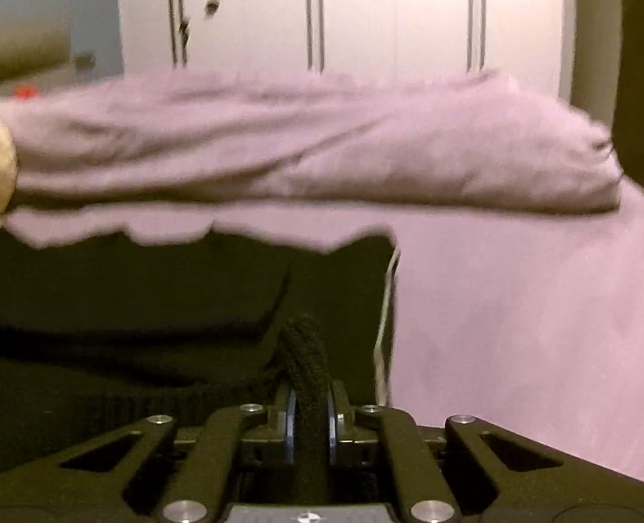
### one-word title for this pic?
Laundry

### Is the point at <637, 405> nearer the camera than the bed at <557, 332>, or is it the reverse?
point at <637, 405>

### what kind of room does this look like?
a bedroom

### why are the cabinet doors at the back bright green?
they're white, not green

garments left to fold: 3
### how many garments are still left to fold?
There are 3 garments left to fold.

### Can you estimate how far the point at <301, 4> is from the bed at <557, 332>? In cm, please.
206.5

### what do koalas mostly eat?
Koalas mostly eat eucalyptus leaves.

